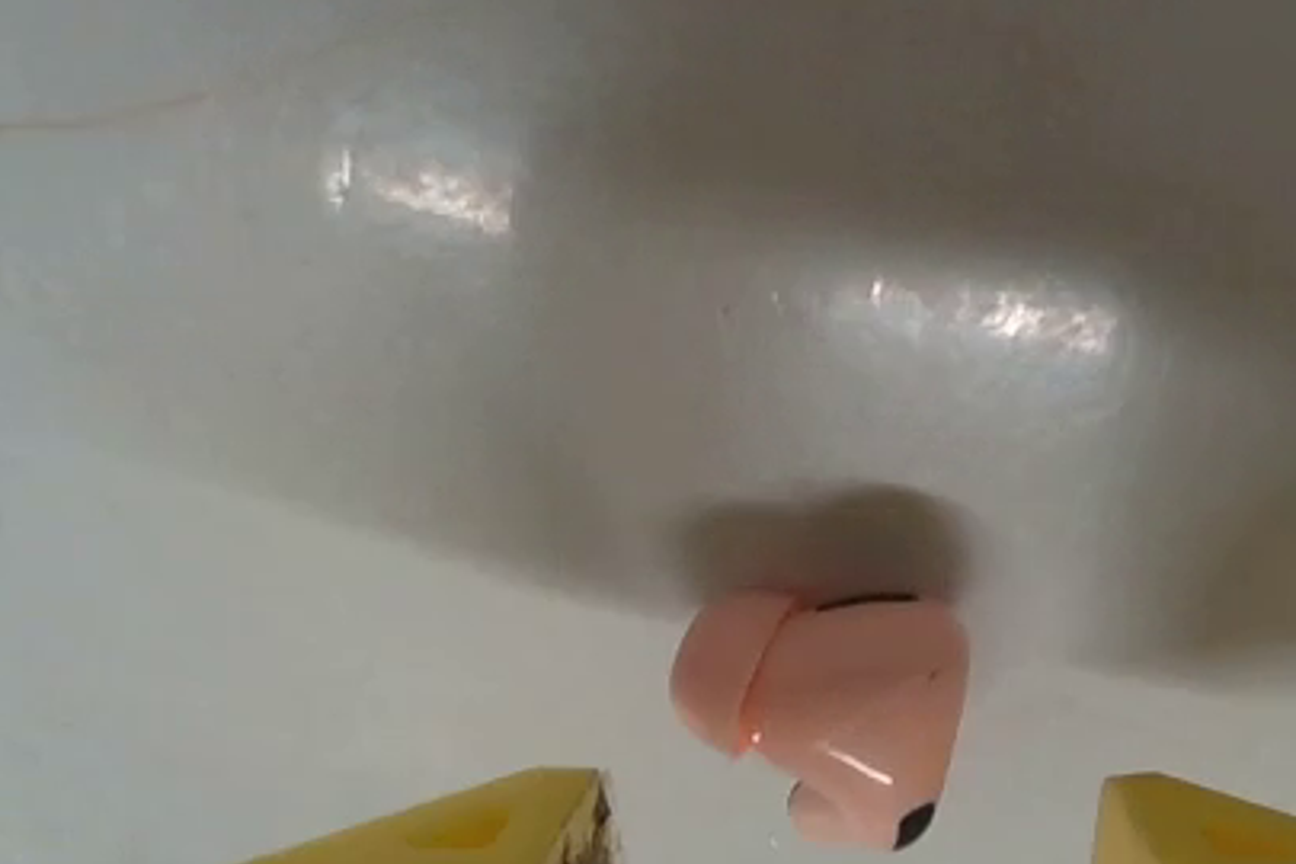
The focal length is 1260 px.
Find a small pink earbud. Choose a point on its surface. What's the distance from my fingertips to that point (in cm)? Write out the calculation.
Where the fingertips would meet: pixel (853, 831), depth ≈ 9.4 cm
Small pink earbud: pixel (846, 692), depth ≈ 8.8 cm
Ahead = object depth - fingertip depth = 8.8 - 9.4 = -0.6 cm
Right of the fingertips ≈ -0.1 cm
Down from the fingertips ≈ -1.2 cm
Straight-line distance = √(ahead² + right² + down²) = √((-0.6)² + (-0.1)² + (-1.2)²) = 1.3 cm
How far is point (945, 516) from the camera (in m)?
0.09
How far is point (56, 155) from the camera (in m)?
0.08
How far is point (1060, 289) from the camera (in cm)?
8.1
